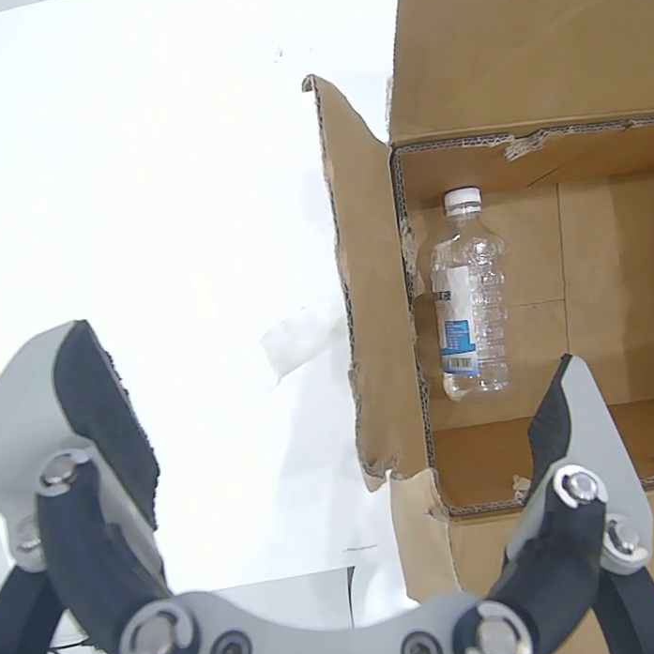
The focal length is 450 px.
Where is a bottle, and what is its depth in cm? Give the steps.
Position in the image: (465, 262)
Edges: (433, 295), (502, 293)
Apparent size = sqrt((502 - 433)^2 + (295 - 293)^2) = 69 px
Actual size: about 5.7 cm
Distance from the camera = focal length * actual size / apparent size = 450 * 5.7 / 69 = 37.2 cm
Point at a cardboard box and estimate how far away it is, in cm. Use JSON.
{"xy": [632, 59], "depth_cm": 22.9}
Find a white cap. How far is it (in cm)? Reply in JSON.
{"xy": [457, 197], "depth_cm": 37.8}
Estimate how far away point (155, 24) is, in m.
0.405
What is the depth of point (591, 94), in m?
0.248
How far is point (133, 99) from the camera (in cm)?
41.1
